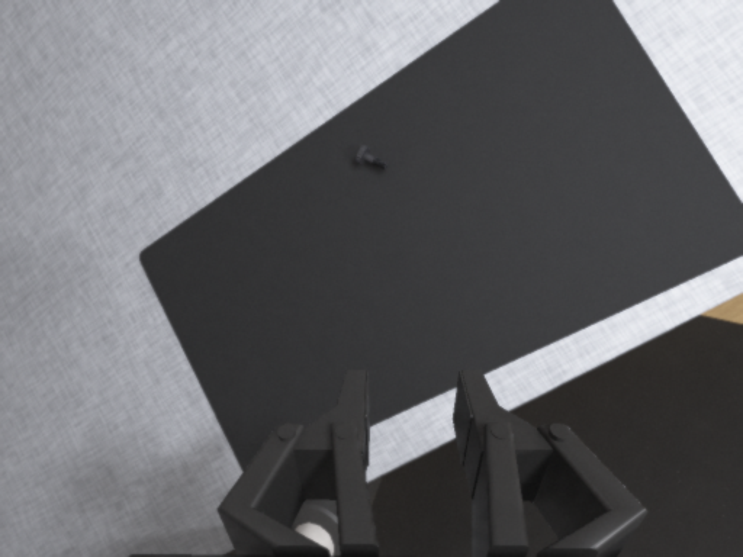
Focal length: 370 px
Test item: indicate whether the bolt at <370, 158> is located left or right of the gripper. left
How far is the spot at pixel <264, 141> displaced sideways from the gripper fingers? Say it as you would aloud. left: fourteen centimetres
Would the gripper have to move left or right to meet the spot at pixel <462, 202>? right
